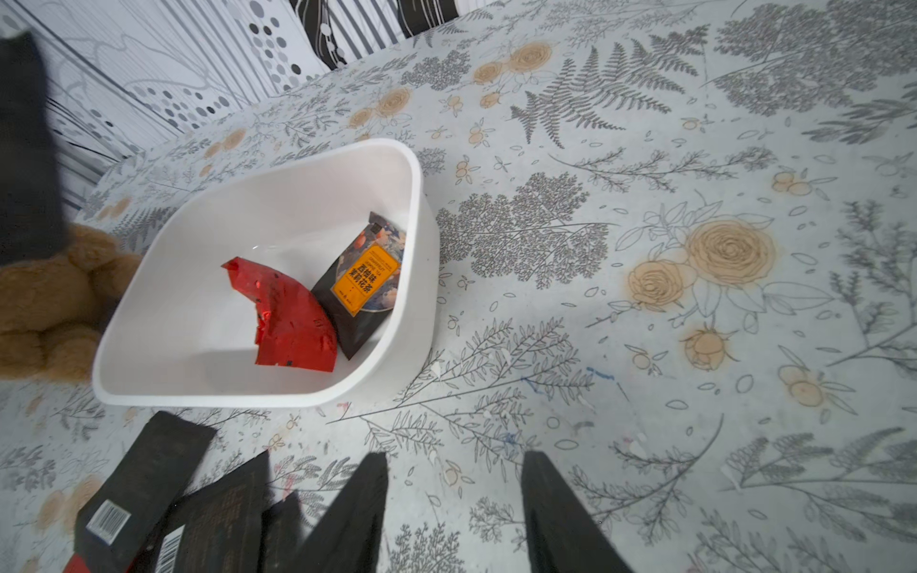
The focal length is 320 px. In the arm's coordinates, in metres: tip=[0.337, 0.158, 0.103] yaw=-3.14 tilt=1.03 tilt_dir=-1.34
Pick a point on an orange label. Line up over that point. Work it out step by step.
Orange label: pixel (362, 282)
Where the gripper would land: (514, 478)
Gap right in the image ≈ -0.101 m
Gap up in the image ≈ 0.119 m
Image right, in the arm's axes = (cos(yaw), sin(yaw)) = (cos(-3.14), sin(-3.14)) = (-1.000, -0.002)
Image up, in the arm's axes = (-sin(yaw), cos(yaw)) = (0.002, -1.000)
Move = gap right × image right + gap up × image up = -0.101 × (-1.000, -0.002) + 0.119 × (0.002, -1.000) = (0.101, -0.119) m
New position = tip + move = (0.337, 0.158) + (0.101, -0.119) = (0.438, 0.039) m
Length of the move = √(0.101² + (-0.119)²) = 0.156 m
Lined up already (within 0.02 m)? 0.156 ≥ 0.02, so no
